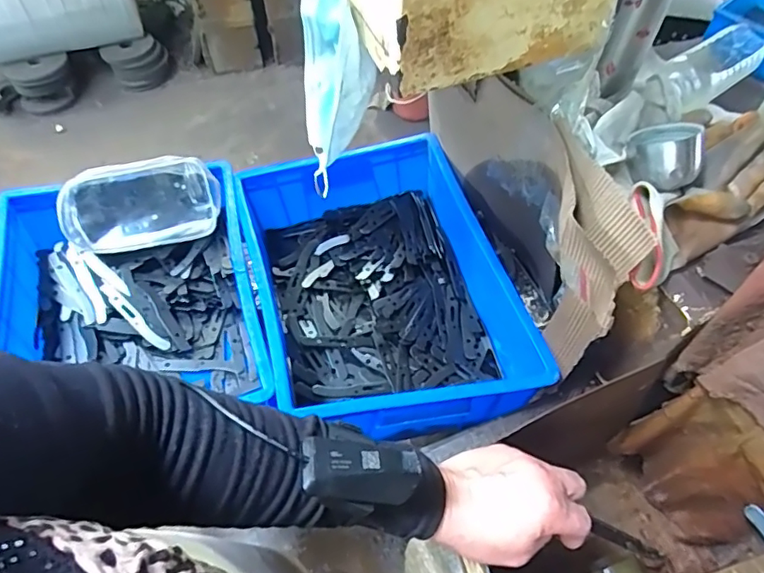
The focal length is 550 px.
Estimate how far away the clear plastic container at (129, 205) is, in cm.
76.0
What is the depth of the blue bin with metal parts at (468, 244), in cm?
73.0
